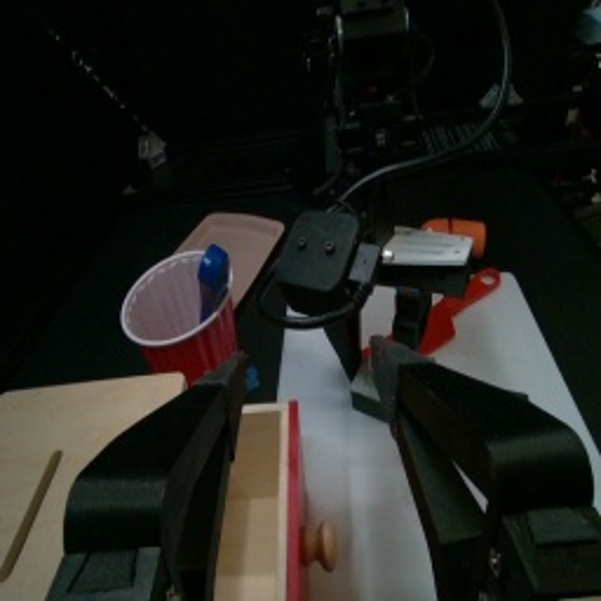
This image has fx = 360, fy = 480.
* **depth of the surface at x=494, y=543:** 7.3 centimeters
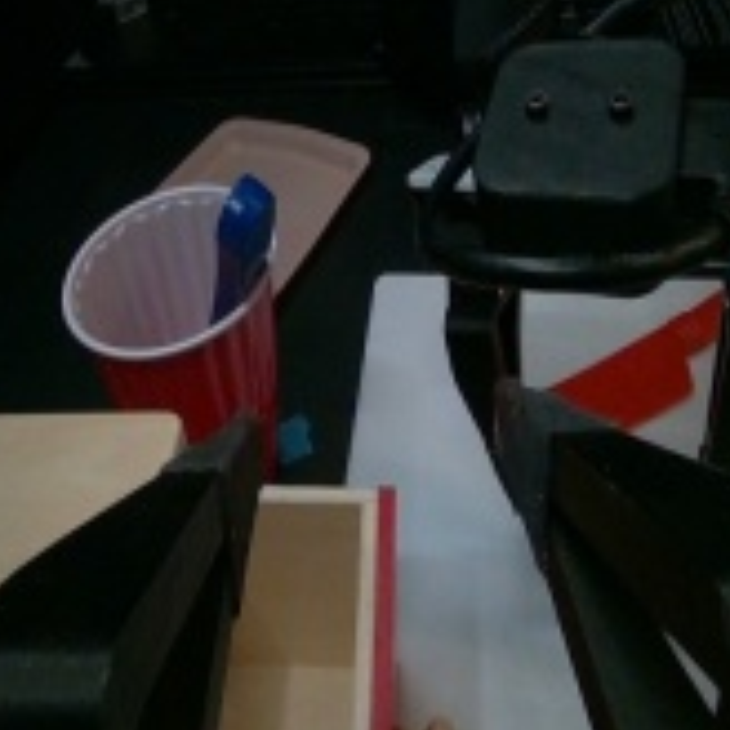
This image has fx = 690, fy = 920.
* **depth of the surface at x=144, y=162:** 58.1 centimeters
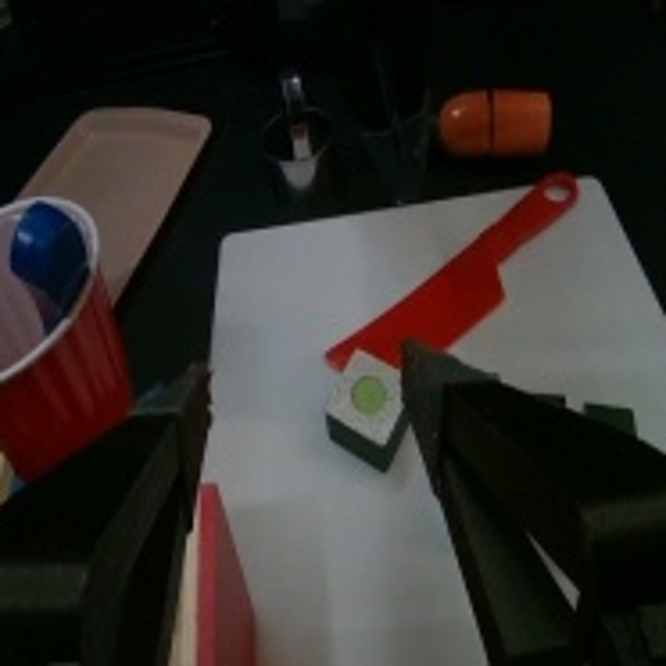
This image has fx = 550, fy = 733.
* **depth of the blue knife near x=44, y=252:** 18.5 centimeters
